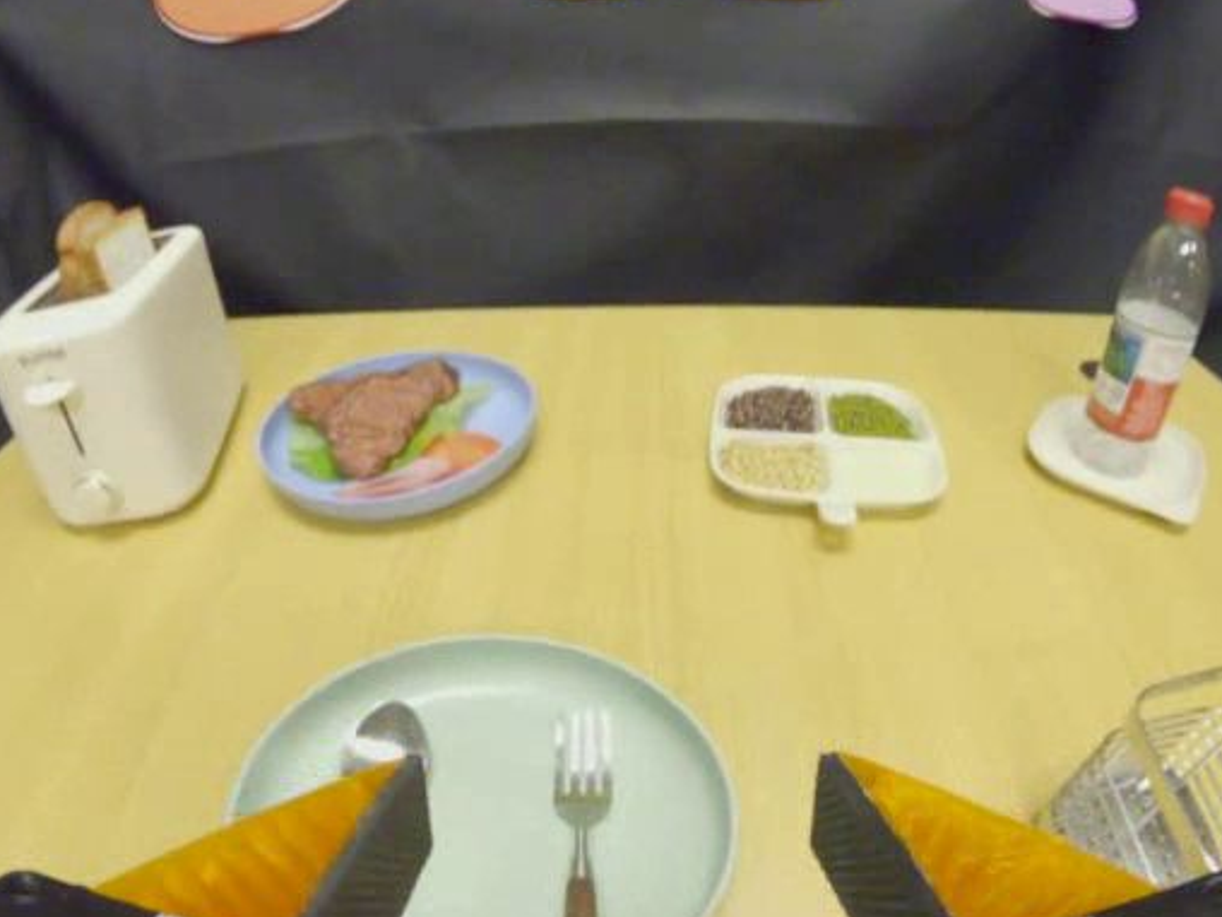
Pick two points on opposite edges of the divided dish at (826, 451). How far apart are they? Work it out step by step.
True span ≈ 16.4 cm
Edge pixels: (707, 441), (947, 460)
Apparent span = √((947 − 707)² + (460 − 441)²) = 241 px
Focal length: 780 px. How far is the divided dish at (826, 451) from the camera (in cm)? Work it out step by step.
Distance from the camera = focal length × true span ÷ apparent span = 780 × 16.4 ÷ 241 = 53.1 cm
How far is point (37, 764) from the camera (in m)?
0.255
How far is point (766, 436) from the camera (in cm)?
52.3
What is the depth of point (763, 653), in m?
0.368
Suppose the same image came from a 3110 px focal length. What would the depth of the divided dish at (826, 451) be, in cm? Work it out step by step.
Distance from the camera = focal length × true span ÷ apparent span = 3110 × 16.4 ÷ 241 = 211.6 cm
